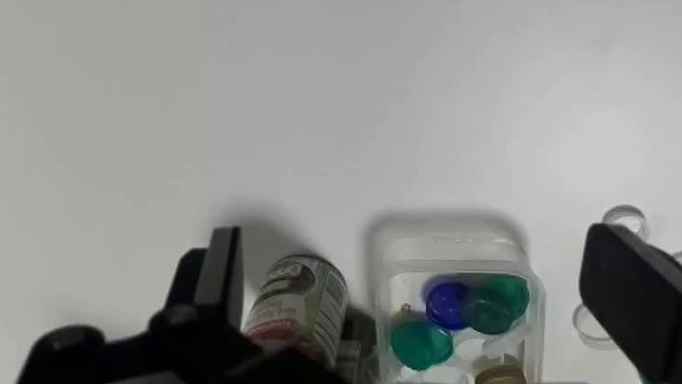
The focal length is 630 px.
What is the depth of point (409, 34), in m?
0.415
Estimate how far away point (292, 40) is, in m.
0.434
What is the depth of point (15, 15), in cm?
47.1
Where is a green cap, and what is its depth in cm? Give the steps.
Pixel: (421, 343)
Edge pixels: (394, 353), (448, 333)
Span in pixels = √((448 - 394)² + (353 - 333)²) = 58 px
Physical span ≈ 4.7 cm
Depth = focal length × physical span / span in pixels = 630 × 4.7 / 58 = 51.1 cm
